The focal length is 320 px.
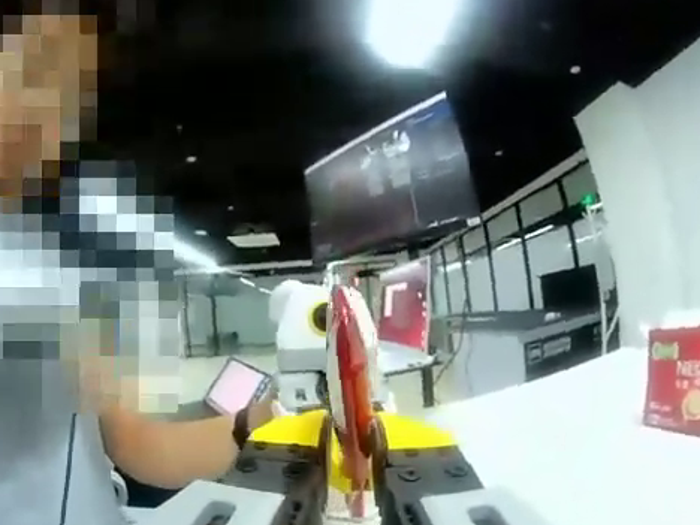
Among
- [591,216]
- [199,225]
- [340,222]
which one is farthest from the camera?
[199,225]

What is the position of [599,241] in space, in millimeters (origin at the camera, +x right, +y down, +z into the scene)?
(1976, -169, 1944)

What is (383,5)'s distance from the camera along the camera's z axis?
1.30 m

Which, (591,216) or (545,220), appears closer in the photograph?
(591,216)

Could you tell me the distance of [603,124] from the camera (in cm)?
186.9

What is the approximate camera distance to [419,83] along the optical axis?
203.2 cm

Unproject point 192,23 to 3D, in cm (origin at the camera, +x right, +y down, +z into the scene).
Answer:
(-93.9, -142.4, 130.3)

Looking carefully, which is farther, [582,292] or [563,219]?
[563,219]

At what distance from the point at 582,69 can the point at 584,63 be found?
77 mm

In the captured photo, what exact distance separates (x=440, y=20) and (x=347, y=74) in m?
0.78

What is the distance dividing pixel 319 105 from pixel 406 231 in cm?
189.1

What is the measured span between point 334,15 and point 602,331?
9.373 ft

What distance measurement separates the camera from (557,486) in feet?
0.86

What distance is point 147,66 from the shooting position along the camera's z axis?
151.9 centimetres

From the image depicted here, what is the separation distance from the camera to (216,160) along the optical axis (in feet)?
9.21

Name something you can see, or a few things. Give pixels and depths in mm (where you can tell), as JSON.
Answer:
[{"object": "dark screen", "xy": [388, 192], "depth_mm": 840}, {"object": "table", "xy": [591, 476]}, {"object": "pouch", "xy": [350, 394]}]

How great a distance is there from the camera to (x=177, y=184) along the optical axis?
3059 mm

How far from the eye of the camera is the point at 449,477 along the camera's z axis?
0.209 feet
